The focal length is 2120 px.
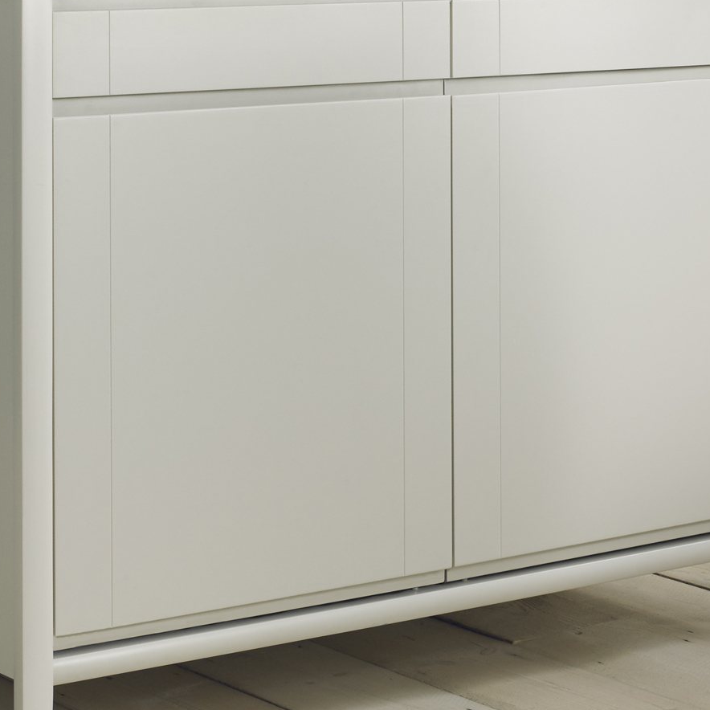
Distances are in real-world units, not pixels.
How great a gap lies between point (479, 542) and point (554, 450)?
0.41 feet

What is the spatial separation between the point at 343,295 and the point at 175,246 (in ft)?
0.61

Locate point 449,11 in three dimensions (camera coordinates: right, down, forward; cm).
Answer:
(9, -34, 207)

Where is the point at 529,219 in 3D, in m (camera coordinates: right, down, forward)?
(0.18, -0.14, 2.16)

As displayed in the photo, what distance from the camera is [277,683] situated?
7.47 feet

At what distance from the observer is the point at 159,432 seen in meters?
1.98

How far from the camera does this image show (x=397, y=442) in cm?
211

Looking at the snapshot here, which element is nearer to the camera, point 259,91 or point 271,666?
point 259,91

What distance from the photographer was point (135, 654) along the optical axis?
2.00m

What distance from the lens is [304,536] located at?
2.07m

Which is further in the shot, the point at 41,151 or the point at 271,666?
the point at 271,666

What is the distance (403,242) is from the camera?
82.0 inches

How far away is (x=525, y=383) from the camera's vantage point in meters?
2.19

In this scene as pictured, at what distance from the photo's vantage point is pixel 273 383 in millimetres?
2029

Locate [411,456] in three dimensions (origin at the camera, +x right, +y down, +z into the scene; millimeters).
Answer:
(57, 100, 2123)

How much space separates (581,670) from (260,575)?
0.43m

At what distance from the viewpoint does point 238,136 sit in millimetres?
1972

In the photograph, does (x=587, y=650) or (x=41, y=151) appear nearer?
(x=41, y=151)

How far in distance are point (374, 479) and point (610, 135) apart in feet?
1.44

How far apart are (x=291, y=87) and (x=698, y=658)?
797 mm

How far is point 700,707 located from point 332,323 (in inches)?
21.5
